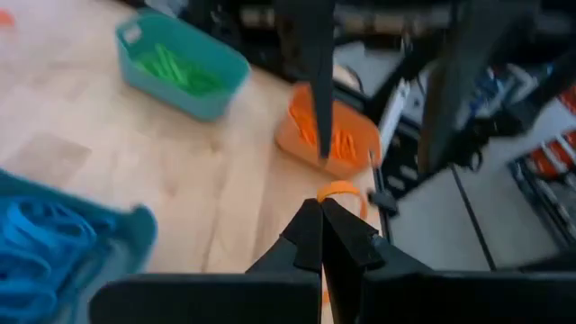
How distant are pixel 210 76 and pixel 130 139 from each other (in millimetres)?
156

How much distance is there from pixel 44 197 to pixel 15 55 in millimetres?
209

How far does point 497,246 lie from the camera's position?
6.971 feet

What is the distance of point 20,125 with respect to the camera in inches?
10.90

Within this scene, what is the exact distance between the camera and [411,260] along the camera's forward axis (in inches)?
2.47

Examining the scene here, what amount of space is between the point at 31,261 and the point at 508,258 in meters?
2.67

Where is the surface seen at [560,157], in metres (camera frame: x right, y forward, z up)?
(2.660, 2.844, 0.077)

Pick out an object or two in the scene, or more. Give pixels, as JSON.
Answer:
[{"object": "thin orange rubber band", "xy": [342, 191]}]

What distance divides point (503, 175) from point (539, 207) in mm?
426

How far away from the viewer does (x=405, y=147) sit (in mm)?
633

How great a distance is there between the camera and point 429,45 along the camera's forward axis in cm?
48.1

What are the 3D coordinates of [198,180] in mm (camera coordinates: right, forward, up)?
(-105, 332, -18)

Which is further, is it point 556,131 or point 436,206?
point 556,131

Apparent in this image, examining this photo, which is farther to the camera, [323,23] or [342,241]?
[323,23]

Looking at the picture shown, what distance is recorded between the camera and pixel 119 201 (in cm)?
27.8

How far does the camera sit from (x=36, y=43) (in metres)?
0.34

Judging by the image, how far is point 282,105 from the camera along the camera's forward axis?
0.49 metres

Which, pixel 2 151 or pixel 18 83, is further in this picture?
pixel 18 83
